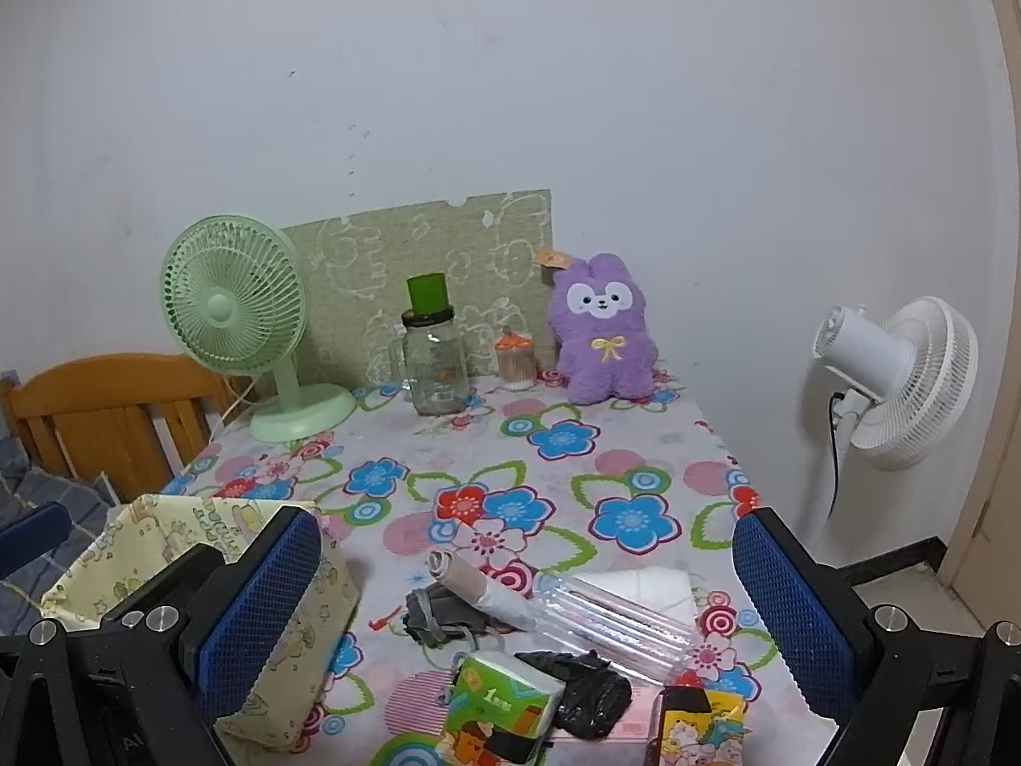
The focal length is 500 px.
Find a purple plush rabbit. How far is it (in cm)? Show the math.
Location: (608, 330)
Edge pixels: (555, 337), (645, 322)
Apparent size = √((645 − 555)² + (337 − 322)²) = 91 px
True size ≈ 12.8 cm
Depth = focal length × true size / apparent size = 500 × 12.8 / 91 = 70.3 cm
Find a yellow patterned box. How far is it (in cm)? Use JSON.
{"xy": [153, 543], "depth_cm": 32.7}
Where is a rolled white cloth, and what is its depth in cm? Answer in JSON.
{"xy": [475, 583], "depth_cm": 28.4}
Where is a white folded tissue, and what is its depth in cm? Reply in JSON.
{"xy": [652, 583], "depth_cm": 31.0}
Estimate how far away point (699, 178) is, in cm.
70.2
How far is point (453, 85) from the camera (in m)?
0.65
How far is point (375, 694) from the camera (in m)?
0.27
